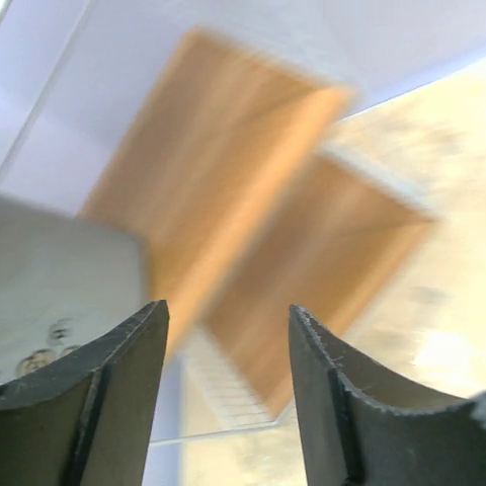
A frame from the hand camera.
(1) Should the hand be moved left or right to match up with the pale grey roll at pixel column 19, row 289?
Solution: left
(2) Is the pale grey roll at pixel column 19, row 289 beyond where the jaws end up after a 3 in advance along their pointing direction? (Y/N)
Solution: N
